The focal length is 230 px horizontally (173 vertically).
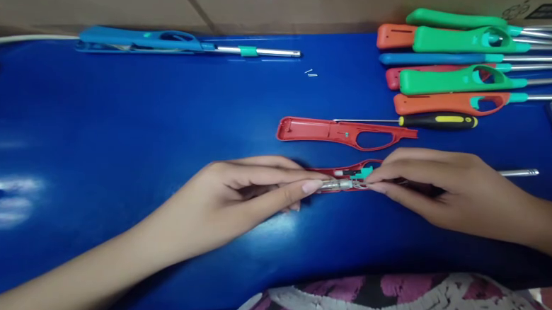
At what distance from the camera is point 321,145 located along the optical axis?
0.808ft

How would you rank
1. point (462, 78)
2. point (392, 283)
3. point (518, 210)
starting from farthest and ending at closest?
point (462, 78) > point (392, 283) > point (518, 210)

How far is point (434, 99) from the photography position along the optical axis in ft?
0.690

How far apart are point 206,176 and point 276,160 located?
0.193 ft

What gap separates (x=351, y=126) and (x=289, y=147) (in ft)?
0.250

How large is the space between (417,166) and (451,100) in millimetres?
141

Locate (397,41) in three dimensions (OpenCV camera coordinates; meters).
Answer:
(0.141, -0.181, 0.227)

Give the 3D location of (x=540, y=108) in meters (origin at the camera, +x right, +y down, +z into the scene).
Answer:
(0.313, -0.070, 0.194)

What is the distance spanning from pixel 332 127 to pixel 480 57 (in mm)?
221

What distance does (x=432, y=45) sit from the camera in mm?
211

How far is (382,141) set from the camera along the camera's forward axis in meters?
0.225

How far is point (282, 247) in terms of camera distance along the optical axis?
0.771 ft

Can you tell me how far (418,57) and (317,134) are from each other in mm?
171

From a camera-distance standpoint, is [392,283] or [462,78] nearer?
[392,283]

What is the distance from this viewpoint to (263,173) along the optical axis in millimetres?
187

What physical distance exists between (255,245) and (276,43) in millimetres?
309

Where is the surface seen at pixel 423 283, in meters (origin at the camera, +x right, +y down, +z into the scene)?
(0.105, 0.124, 0.157)

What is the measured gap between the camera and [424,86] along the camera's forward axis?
7.93 inches

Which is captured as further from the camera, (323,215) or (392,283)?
(323,215)

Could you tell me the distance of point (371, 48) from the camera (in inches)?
10.09

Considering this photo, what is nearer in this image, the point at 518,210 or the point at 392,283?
the point at 518,210

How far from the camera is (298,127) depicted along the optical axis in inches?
9.96

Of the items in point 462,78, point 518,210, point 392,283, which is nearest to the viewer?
point 518,210
